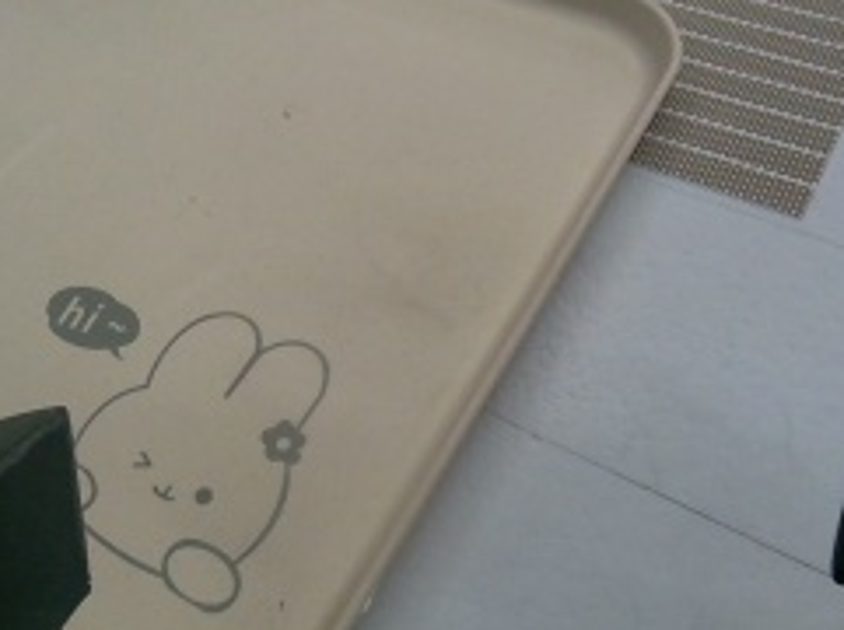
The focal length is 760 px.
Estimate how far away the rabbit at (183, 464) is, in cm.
20.1
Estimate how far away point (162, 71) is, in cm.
27.0
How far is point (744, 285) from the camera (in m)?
0.21
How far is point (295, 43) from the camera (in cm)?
27.0
